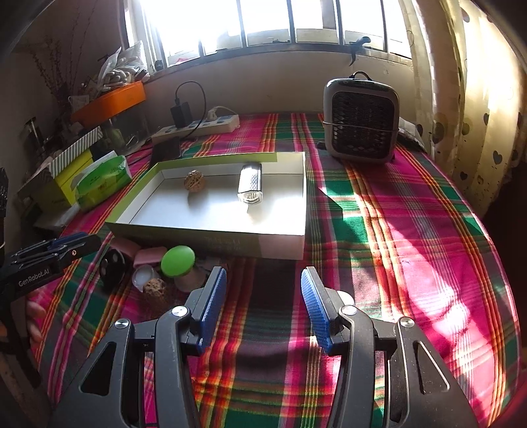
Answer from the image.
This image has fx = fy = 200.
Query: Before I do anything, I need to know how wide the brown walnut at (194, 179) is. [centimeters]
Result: about 3 centimeters
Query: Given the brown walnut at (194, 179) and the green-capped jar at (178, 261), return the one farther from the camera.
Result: the brown walnut
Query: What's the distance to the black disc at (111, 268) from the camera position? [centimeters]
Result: about 16 centimeters
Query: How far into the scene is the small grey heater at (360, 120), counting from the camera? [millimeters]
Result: about 221 millimeters
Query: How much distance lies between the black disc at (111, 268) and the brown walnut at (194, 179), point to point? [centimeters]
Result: about 15 centimeters
